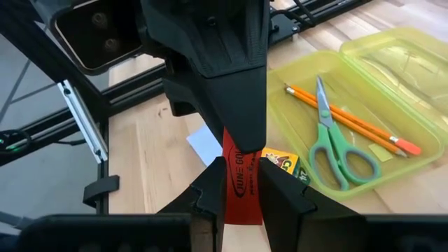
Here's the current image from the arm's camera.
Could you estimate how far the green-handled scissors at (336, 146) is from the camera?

28.9 cm

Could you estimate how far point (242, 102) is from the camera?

9.6 cm

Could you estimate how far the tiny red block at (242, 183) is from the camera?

9.8 cm

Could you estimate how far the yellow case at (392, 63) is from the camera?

35.9 cm

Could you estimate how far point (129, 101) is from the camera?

46.2 cm

